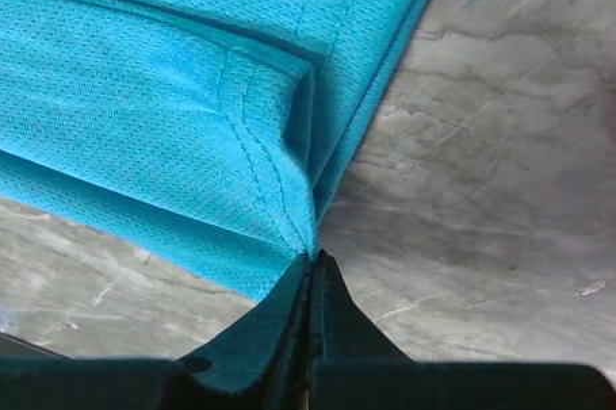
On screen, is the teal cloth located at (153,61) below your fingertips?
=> No.
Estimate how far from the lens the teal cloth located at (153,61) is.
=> Roughly 11.6 cm.
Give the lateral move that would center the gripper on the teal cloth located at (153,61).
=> Left 3.4 cm.
